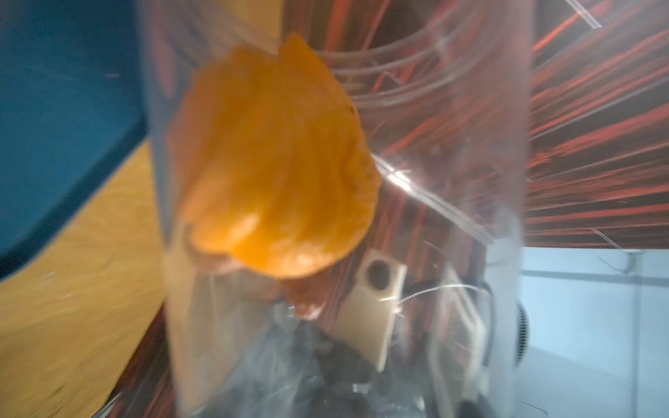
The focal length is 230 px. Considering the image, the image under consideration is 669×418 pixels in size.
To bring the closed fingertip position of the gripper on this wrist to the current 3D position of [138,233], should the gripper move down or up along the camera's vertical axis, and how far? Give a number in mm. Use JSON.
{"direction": "up", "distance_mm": 26}

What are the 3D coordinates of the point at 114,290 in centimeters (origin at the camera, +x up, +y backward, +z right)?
(-9.1, -28.8, -28.2)

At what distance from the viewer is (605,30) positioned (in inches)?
10.86

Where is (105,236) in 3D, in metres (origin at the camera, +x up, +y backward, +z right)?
(-0.023, -0.232, -0.236)

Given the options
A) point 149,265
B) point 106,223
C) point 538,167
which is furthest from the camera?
point 538,167

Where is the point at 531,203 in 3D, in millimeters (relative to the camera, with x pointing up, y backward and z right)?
(20, -636, 512)

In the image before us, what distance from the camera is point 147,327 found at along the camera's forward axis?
0.441 meters

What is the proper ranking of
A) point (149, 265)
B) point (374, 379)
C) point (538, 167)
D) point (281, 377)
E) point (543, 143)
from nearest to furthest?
1. point (374, 379)
2. point (281, 377)
3. point (149, 265)
4. point (543, 143)
5. point (538, 167)

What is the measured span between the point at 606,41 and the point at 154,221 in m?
0.602

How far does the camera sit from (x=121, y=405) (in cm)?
50.0

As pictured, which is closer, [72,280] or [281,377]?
[281,377]

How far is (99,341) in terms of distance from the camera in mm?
305

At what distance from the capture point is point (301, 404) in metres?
0.061

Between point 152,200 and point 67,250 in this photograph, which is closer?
point 67,250

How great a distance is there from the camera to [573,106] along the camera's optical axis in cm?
36.6

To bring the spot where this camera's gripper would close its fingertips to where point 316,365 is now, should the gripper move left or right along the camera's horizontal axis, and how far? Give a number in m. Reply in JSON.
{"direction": "left", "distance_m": 0.024}

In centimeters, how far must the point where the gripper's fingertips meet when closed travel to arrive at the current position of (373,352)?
17.0

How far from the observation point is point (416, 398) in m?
0.204

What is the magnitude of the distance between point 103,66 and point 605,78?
54.9 centimetres

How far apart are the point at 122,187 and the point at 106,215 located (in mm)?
28

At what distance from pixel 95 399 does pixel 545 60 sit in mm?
822

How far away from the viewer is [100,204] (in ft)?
0.685

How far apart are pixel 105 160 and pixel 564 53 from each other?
1.723 ft

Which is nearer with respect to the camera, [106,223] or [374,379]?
[374,379]

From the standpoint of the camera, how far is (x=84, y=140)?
0.554 ft

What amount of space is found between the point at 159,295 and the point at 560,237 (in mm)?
1091

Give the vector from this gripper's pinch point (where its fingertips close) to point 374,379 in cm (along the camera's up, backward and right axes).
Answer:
(-4.2, -4.3, 1.8)
